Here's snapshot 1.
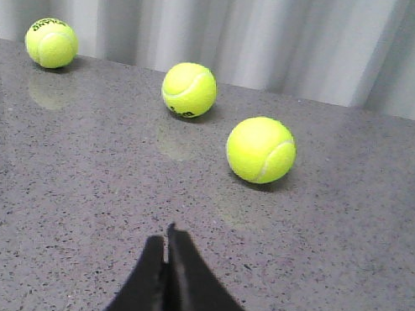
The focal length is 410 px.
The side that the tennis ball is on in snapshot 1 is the left.
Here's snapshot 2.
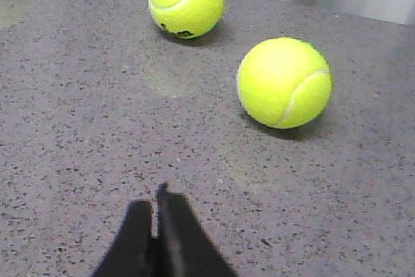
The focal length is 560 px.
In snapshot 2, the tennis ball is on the right.
